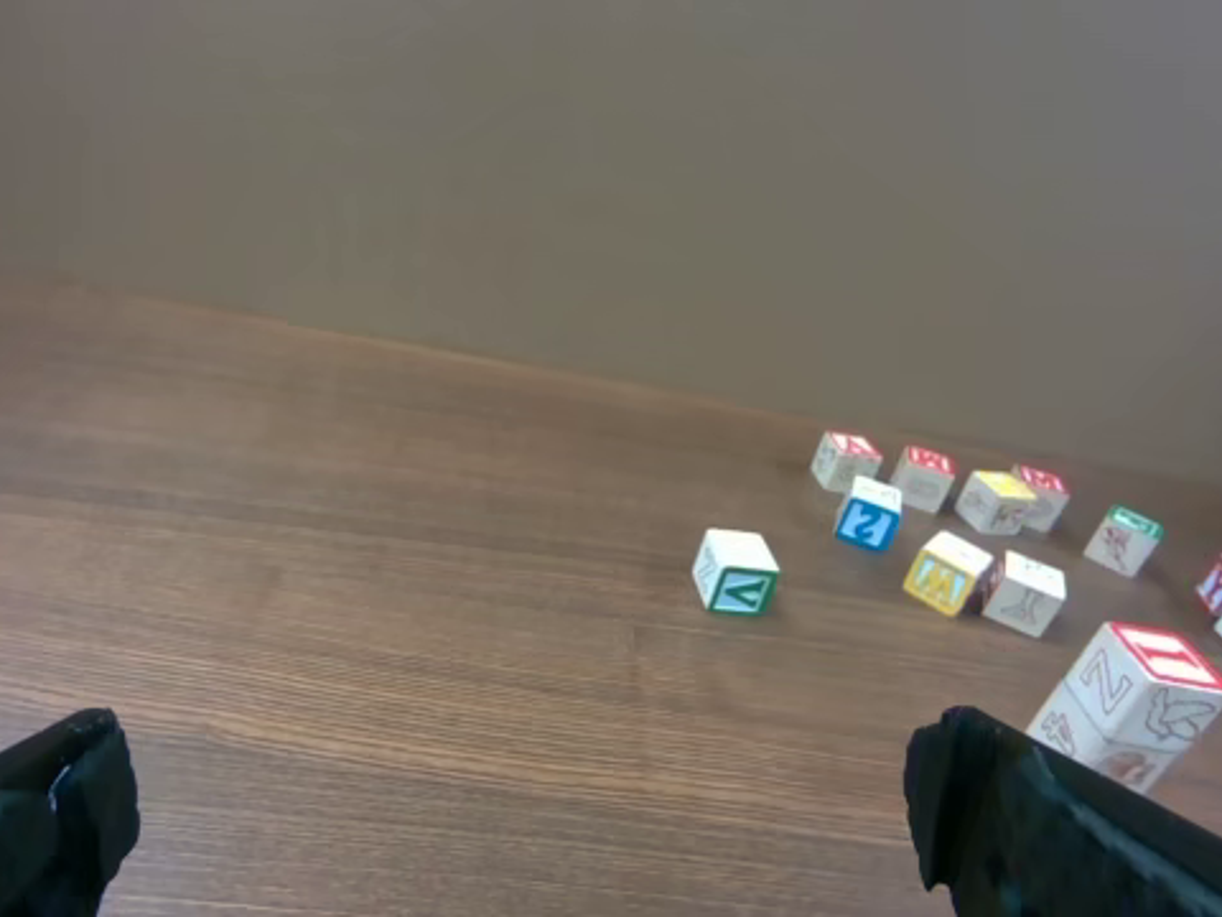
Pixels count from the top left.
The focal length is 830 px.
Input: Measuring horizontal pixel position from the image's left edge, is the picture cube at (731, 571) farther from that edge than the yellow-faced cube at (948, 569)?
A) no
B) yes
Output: A) no
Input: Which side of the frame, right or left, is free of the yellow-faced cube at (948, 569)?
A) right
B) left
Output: B) left
